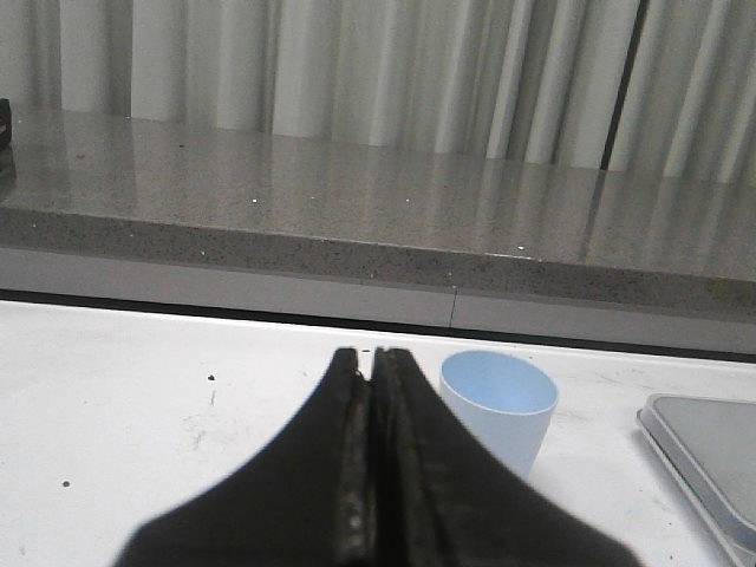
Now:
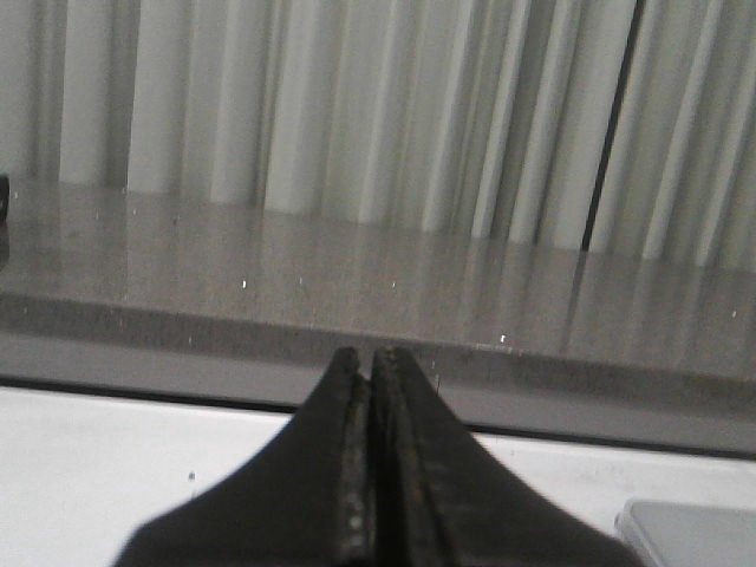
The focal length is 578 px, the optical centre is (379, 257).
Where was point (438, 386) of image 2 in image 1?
[455, 296]
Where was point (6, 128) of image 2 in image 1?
[5, 56]
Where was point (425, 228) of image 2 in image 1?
[439, 150]
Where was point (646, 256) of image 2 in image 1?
[668, 174]
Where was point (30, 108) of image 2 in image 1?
[28, 34]
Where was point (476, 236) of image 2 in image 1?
[491, 157]
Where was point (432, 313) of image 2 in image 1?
[448, 225]
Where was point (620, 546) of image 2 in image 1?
on the gripper
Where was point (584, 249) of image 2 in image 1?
[603, 168]
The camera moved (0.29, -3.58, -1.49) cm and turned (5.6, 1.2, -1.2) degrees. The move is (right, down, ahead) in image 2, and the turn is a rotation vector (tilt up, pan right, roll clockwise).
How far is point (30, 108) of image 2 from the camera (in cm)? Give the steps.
Match in image 1: (28, 34)
Lens distortion: small
Without the rotation = (28, 34) rotated by (-5.6, -1.2, 1.2) degrees = (27, 87)
Parallax in y = 87 - 108 = -21 px
Pixels from centre = 87 - 257 = -170 px
Depth = (focal length × move down - pixels from centre × move ahead) / parallax = (578 × (-3.58) - (-170) × (-1.49)) / (-21) = (-2069.24 - 253.3) / (-21) = -2322.54 / (-21) = 110.6 cm
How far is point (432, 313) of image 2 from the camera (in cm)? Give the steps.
Match in image 1: (448, 225)
Lens distortion: small
Without the rotation = (448, 225) rotated by (-5.6, -1.2, 1.2) degrees = (436, 283)
Parallax in y = 283 - 313 = -30 px
Pixels from centre = 283 - 257 = 26 px
Depth = (focal length × move down - pixels from centre × move ahead) / parallax = (578 × (-3.58) - 26 × (-1.49)) / (-30) = (-2069.24 - (-38.74)) / (-30) = -2030.5 / (-30) = 67.7 cm
